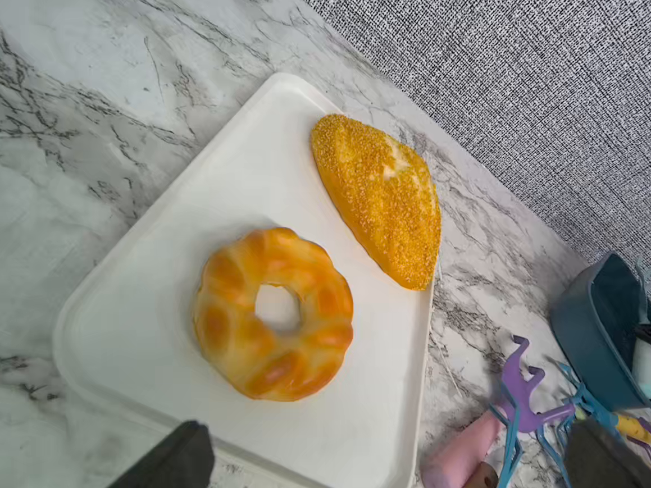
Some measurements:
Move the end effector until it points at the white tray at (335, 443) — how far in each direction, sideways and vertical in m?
0.03 metres to the left and 0.13 metres down in the tool frame.
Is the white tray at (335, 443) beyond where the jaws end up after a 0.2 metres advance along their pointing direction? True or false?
False
